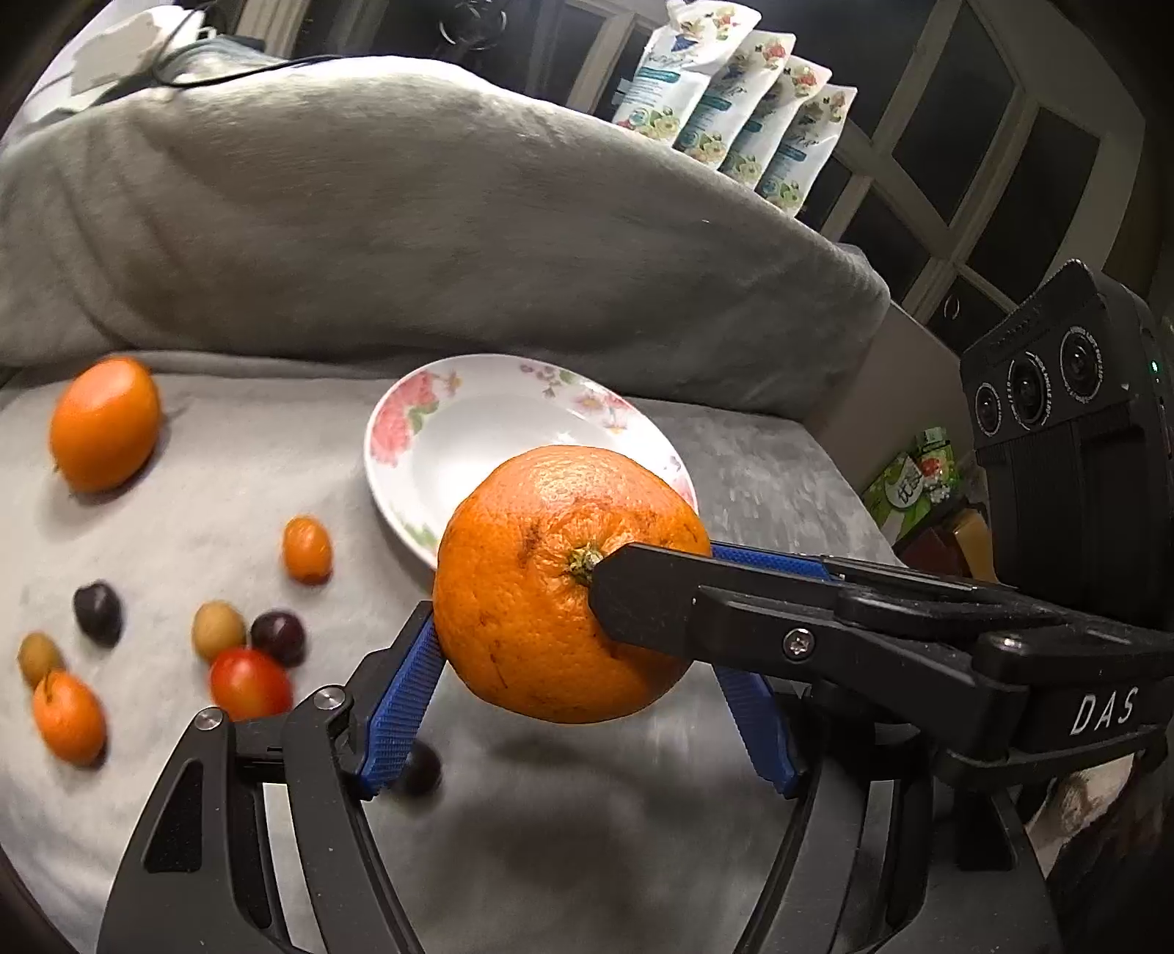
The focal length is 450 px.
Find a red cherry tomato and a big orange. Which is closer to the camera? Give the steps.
Red cherry tomato: pixel (250, 683), depth: about 11.0 cm
Big orange: pixel (566, 588), depth: about 8.8 cm
Compare the depths: 8.8 < 11.0
Answer: big orange
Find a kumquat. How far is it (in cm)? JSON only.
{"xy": [307, 547], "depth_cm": 16.1}
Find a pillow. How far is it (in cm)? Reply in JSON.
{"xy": [441, 221], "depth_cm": 20.7}
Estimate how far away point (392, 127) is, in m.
0.159
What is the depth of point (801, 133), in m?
0.373
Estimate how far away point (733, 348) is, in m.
0.359
